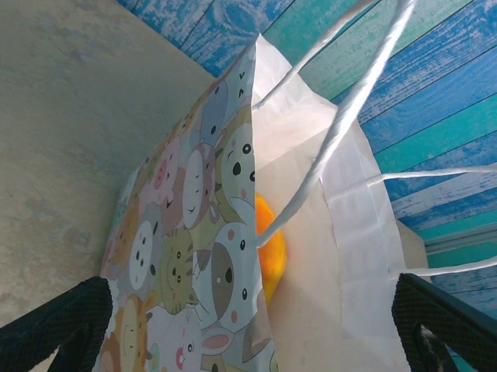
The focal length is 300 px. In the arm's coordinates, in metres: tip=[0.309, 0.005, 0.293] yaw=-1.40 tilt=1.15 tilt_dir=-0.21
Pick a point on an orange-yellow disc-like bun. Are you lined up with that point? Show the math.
Orange-yellow disc-like bun: at (272, 253)
Spot straight below the gripper: (63, 342)
Error right in the picture ~ 0.119 m
Error up in the picture ~ 0.068 m
Picture right, in the arm's axes = (cos(yaw), sin(yaw)) = (cos(-1.40), sin(-1.40)) = (0.170, -0.985)
Picture up, in the arm's axes = (-sin(yaw), cos(yaw)) = (0.985, 0.170)
Move = error right * picture right + error up * picture up = 0.119 * (0.170, -0.985) + 0.068 * (0.985, 0.170) = (0.087, -0.106) m
Target = tip + move = (0.309, 0.005) + (0.087, -0.106) = (0.396, -0.101) m
Distance to move = sqrt(0.087**2 + (-0.106)**2) = 0.137 m
Lined up (within 0.02 m)? 0.137 >= 0.02, so no
